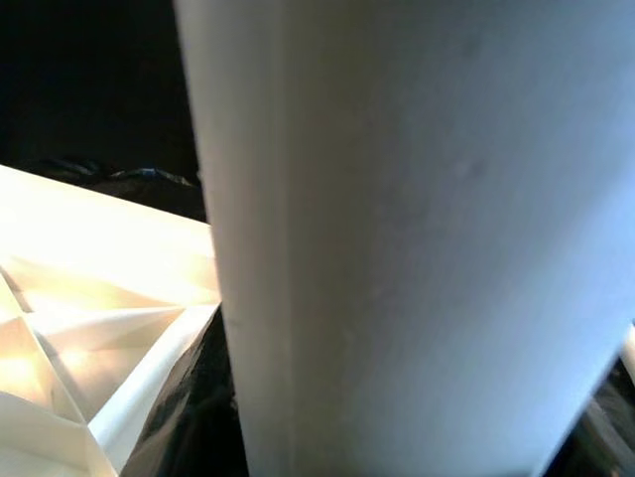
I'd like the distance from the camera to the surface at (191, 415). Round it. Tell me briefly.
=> It's 6 cm away.
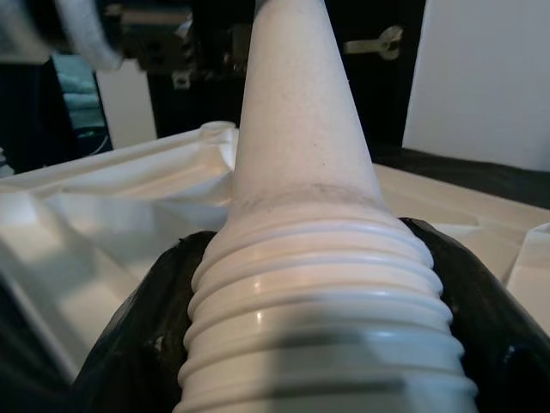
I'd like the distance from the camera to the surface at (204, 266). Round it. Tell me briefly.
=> It's 7 cm away.
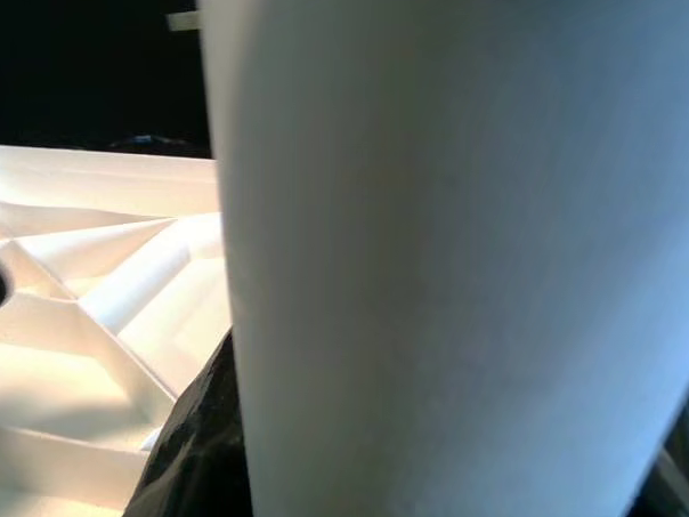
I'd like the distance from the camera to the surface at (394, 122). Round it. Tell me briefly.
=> It's 5 cm away.
